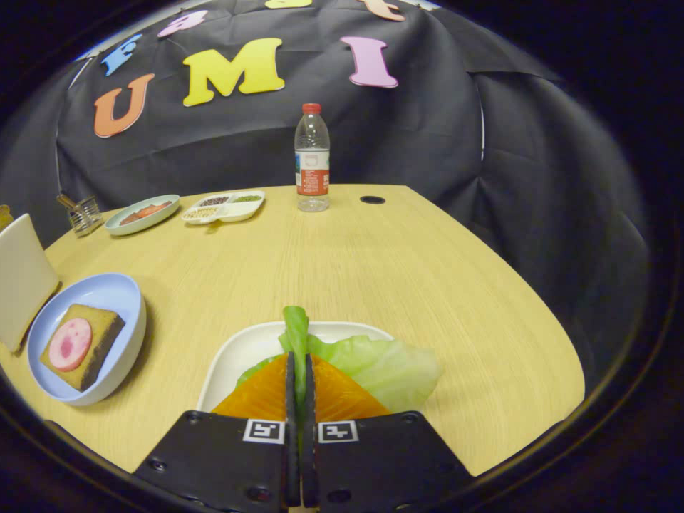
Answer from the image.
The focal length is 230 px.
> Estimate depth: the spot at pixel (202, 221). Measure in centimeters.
38.0 cm
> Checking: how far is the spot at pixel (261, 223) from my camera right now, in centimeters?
39.4 cm
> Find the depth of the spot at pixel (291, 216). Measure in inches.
16.6 in
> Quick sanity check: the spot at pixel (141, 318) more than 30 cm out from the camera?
No
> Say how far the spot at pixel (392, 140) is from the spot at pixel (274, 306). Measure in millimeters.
749 mm
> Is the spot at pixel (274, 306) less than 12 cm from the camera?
No
